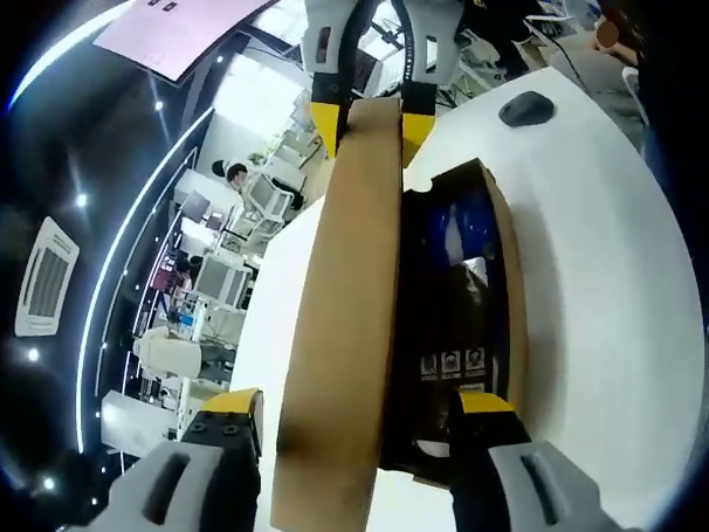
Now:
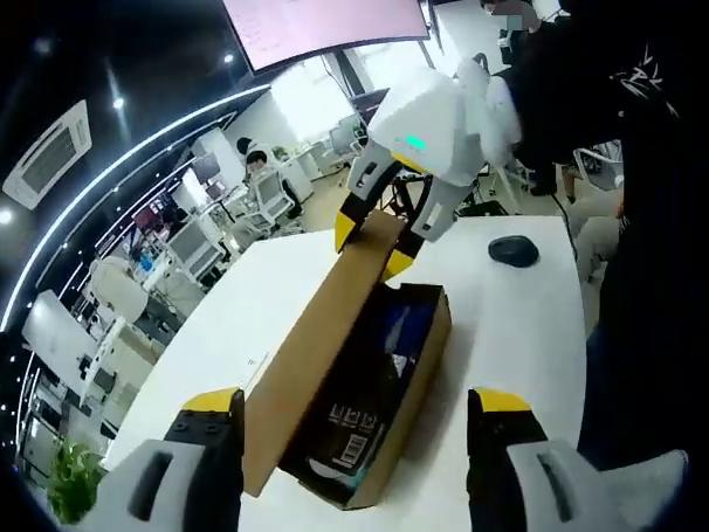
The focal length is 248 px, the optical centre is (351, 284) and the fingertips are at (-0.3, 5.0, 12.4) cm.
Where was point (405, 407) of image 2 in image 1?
[515, 314]
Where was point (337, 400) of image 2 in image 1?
[422, 351]
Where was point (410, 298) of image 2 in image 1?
[450, 193]
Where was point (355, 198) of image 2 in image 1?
[324, 76]
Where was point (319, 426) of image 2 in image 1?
[414, 393]
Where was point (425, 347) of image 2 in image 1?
[500, 230]
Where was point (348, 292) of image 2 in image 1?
[374, 185]
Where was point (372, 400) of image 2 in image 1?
[467, 331]
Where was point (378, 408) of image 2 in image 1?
[479, 338]
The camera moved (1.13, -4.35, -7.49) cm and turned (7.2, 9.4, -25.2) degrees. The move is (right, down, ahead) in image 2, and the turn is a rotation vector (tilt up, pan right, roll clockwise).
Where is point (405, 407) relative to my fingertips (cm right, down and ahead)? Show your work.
Same point in image 1: (515, 314)
Lens distortion: too large to triangulate
Estimated depth ≈ 24.3 cm
Right of the camera ≈ 6.0 cm
Down from the camera ≈ 13.4 cm
From the fingertips = (right, down, depth) - fingertips = (6.0, 13.4, 24.3) - (-0.3, 5.0, 12.4) = (6.3, 8.4, 11.9) cm
Would closing now pinch that exact spot? no
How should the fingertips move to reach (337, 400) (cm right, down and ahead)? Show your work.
Same point in image 1: (422, 351)
Lens distortion: small
With the camera's turn undone = (422, 351) rotated by (-7.2, -9.4, 25.2) degrees = (341, 399)
Disparity in x = 341 - 337 = 4 px, too small to triangulate
Estimated depth ≈ 28.1 cm
Right of the camera ≈ -1.7 cm
Down from the camera ≈ 14.2 cm
From the fingertips = (right, down, depth) - fingertips = (-1.7, 14.2, 28.1) - (-0.3, 5.0, 12.4) = (-1.4, 9.2, 15.7) cm
Would closing now pinch that exact spot? no
